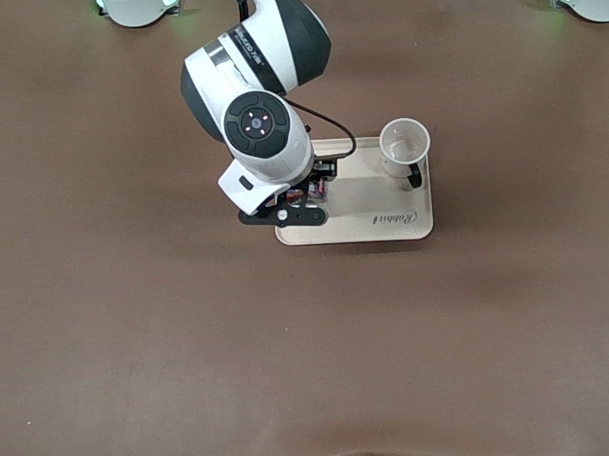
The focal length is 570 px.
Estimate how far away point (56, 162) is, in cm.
117.2
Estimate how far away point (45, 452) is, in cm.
97.9
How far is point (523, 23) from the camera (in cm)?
127.1
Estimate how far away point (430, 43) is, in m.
1.25
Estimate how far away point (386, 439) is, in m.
0.96
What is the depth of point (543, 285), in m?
1.06
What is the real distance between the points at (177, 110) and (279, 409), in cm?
64.6
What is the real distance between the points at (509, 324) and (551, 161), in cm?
34.2
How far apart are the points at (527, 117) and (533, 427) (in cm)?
60.3
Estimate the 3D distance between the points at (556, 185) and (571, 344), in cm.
30.7
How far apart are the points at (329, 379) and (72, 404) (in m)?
0.46
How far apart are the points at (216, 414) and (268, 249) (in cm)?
30.6
